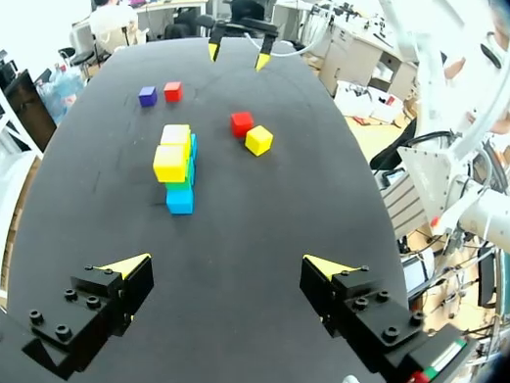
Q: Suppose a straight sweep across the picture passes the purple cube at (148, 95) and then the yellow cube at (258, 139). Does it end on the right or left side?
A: right
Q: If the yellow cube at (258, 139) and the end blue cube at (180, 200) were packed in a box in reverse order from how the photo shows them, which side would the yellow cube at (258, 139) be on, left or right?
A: left
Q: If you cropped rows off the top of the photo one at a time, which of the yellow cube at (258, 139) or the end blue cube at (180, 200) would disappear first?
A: the yellow cube
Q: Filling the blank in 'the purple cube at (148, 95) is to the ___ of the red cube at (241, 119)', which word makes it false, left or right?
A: right
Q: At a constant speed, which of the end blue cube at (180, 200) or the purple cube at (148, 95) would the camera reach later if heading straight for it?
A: the purple cube
